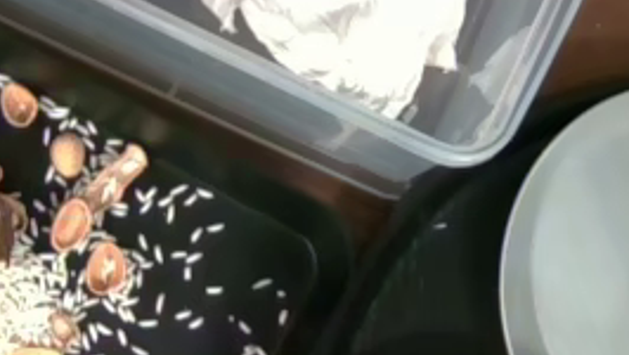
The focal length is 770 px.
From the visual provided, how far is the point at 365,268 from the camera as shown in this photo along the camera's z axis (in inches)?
12.10

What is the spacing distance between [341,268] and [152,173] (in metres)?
0.09

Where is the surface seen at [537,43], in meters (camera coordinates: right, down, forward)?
(0.071, -0.042, 0.237)

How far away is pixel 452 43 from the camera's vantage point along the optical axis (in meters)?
0.31

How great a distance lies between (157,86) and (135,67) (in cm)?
1.2

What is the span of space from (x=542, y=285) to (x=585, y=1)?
5.48 inches

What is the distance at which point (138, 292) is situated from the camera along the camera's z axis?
31.1 cm

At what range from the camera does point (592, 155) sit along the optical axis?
0.34m

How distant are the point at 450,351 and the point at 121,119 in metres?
0.16

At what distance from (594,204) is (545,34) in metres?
0.12

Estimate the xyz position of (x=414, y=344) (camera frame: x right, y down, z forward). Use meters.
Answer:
(0.042, 0.070, 0.317)

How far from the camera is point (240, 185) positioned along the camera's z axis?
0.32m

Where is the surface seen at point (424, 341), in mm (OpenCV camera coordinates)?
(46, 69, 318)

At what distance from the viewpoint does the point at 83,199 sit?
0.31m

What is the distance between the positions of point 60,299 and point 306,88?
141 millimetres

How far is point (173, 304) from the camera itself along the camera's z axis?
312 mm

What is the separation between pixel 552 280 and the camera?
325mm

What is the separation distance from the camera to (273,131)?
1.022 feet
